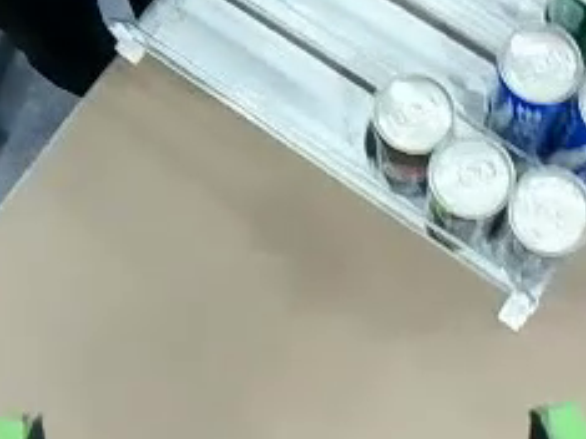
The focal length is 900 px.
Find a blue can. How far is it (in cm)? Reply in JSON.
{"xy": [539, 66], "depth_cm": 52.6}
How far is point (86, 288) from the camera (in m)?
0.664
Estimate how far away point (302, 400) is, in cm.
62.3
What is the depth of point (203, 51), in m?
0.702
